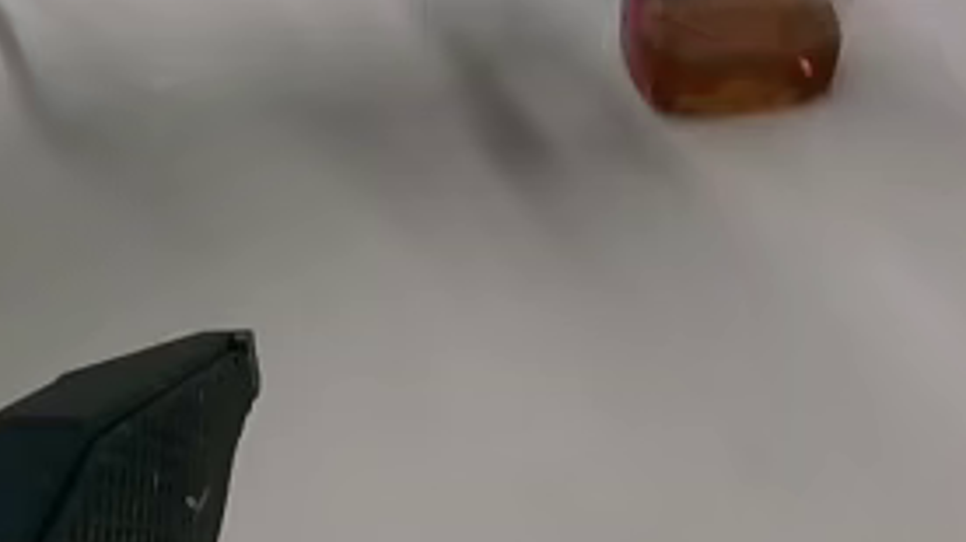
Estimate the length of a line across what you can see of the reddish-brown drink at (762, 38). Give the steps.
True span ≈ 5.8 cm
Edges: (628, 72), (838, 20)
Span in the image = √((838 − 628)² + (72 − 20)²) = 216 px
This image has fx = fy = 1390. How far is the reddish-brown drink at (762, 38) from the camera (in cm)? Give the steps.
Depth = focal length × true span / span in the image = 1390 × 5.8 / 216 = 37.3 cm
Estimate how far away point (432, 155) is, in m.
0.351
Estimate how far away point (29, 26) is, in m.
0.384
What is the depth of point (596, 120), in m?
0.368
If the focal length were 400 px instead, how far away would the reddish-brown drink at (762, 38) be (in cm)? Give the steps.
Depth = focal length × true span / span in the image = 400 × 5.8 / 216 = 10.7 cm
